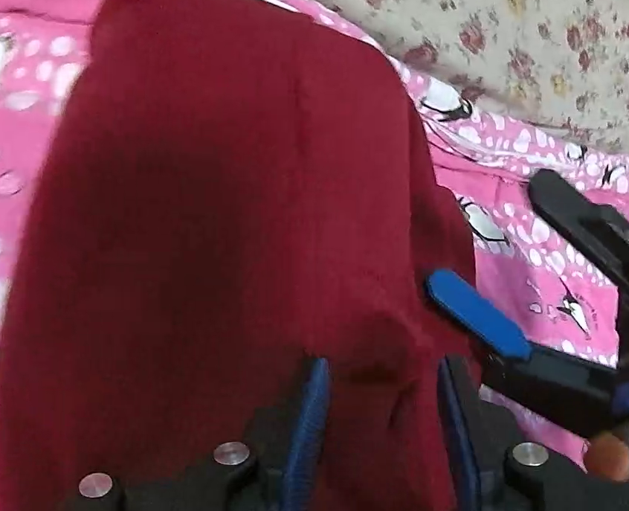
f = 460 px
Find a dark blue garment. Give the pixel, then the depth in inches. I can't find the dark blue garment in this picture.
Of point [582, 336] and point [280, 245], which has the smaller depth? Point [280, 245].
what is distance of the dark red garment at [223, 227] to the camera 6.5 inches.
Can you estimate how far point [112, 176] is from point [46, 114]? 3.5 inches.
